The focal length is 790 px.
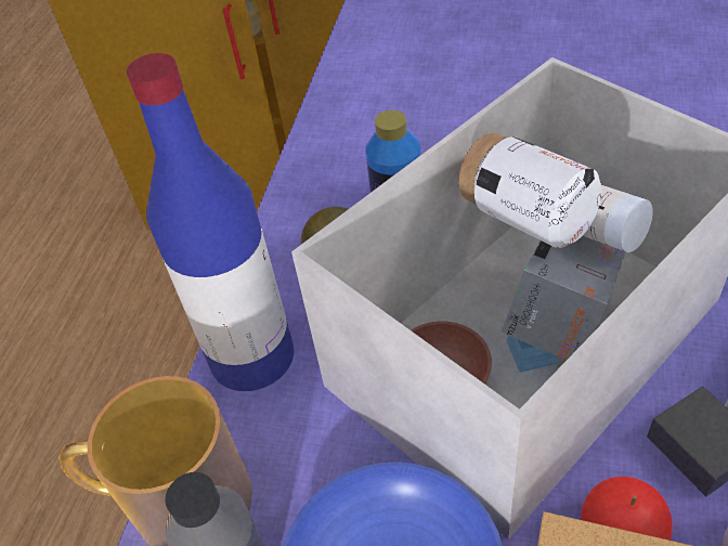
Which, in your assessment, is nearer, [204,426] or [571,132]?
[204,426]

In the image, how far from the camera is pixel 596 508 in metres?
0.530

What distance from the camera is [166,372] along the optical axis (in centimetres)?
180.5

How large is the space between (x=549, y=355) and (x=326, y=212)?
237 millimetres

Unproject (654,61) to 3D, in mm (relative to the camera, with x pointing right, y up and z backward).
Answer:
(351, 256, -938)

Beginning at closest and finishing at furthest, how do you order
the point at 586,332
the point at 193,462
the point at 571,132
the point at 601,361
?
1. the point at 601,361
2. the point at 586,332
3. the point at 193,462
4. the point at 571,132

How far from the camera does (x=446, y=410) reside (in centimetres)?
51.4

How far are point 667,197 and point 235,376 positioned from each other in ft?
1.303

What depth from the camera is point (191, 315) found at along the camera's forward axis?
0.617 meters

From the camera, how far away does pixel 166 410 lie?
59.2 cm

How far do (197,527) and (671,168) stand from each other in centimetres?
45.8

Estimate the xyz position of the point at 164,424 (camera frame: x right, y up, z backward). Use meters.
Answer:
(-0.152, -0.115, -0.603)

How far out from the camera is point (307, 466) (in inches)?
24.69

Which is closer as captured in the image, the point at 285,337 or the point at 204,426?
the point at 204,426

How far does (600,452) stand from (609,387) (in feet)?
0.250

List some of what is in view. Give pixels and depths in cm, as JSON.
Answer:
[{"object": "bottle", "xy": [210, 238], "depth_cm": 54.2}, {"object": "mug", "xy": [156, 450], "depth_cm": 61.8}, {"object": "jar", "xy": [531, 189], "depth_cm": 55.8}, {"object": "box", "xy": [563, 295], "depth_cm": 58.5}]

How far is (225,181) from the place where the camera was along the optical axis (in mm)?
541

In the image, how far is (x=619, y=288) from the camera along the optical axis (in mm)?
711
